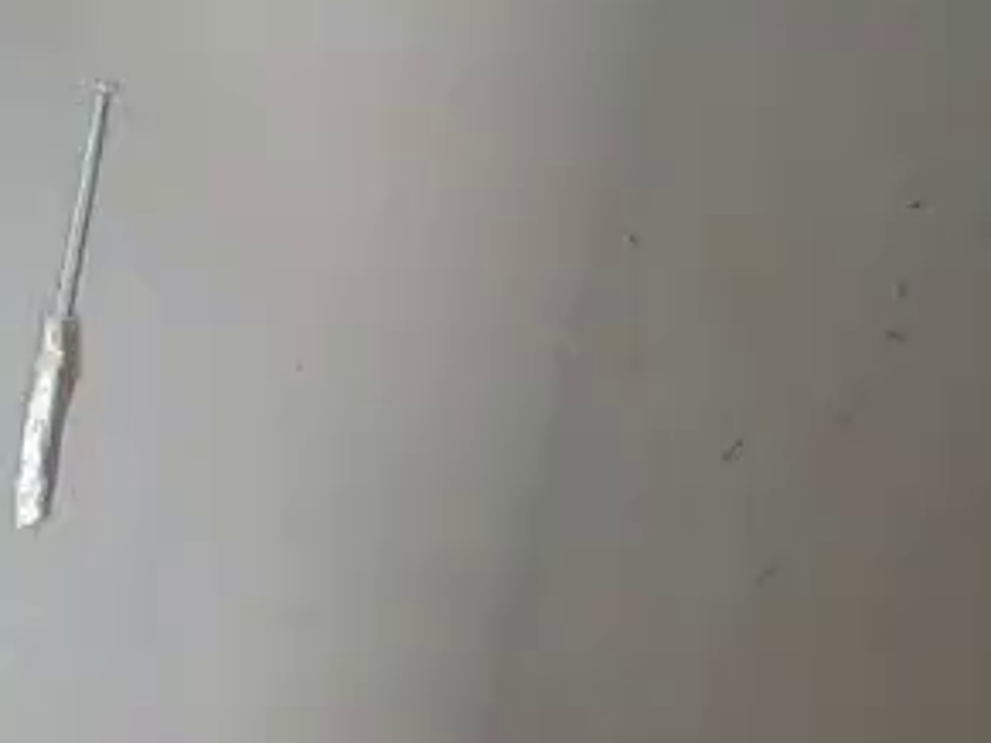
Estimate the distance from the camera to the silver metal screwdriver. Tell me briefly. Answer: Looks like 0.591 m.
